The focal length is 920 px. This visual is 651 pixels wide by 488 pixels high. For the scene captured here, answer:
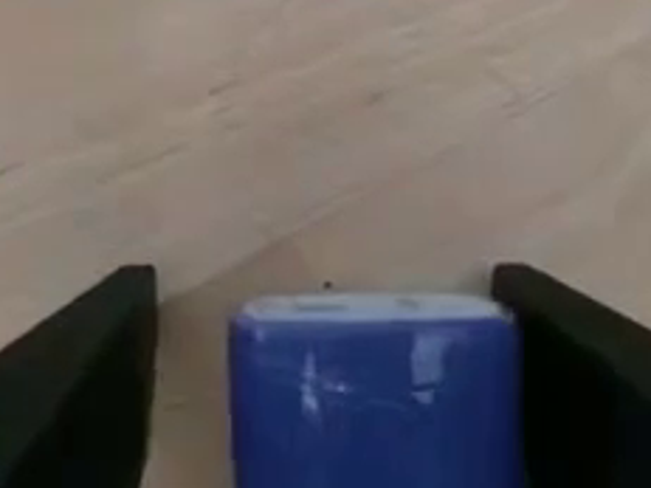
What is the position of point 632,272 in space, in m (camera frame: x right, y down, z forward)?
(0.036, 0.003, 0.112)

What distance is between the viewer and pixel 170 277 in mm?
109

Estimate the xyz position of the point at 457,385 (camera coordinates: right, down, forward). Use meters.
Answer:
(0.011, 0.012, 0.083)

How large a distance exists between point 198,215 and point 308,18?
0.027 m

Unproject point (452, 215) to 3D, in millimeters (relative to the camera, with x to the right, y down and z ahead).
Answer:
(15, -4, 110)

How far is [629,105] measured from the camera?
0.363 ft

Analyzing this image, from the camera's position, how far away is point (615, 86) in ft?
0.362

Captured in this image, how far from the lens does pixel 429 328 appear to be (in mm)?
82

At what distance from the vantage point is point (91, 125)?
10.7 cm

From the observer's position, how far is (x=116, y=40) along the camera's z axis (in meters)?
0.106

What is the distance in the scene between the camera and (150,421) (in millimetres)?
110

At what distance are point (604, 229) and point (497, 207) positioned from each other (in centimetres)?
1.3

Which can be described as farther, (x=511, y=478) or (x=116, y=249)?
(x=116, y=249)

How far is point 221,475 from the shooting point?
0.363 ft

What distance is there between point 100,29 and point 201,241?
0.028 meters

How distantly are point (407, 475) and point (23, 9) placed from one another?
0.068 m

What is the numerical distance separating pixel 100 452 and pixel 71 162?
4.0 cm

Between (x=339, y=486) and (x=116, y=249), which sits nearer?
(x=339, y=486)

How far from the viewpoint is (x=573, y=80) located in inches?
4.33

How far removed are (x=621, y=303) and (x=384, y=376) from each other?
43 mm

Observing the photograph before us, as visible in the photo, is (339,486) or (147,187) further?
(147,187)
